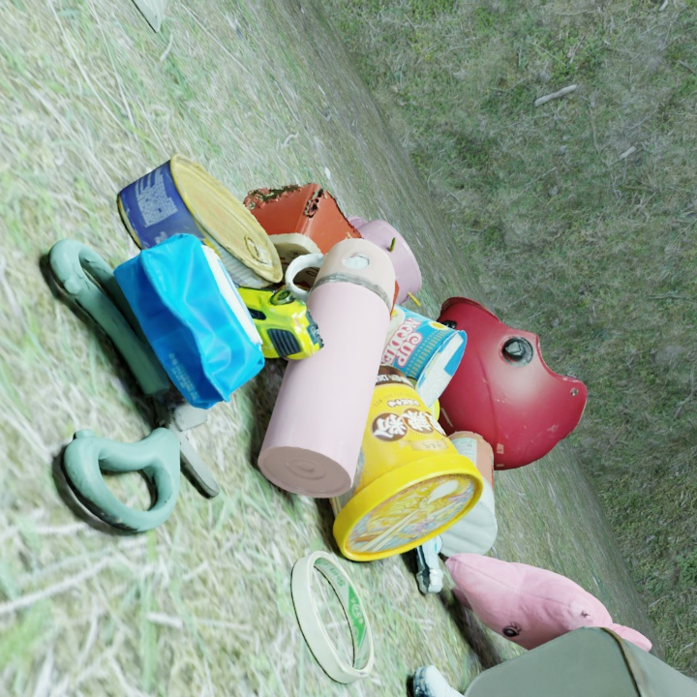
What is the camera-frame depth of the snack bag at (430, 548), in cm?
82.1
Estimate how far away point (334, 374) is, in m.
0.61
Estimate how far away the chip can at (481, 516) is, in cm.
100.1
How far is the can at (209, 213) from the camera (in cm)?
64.6
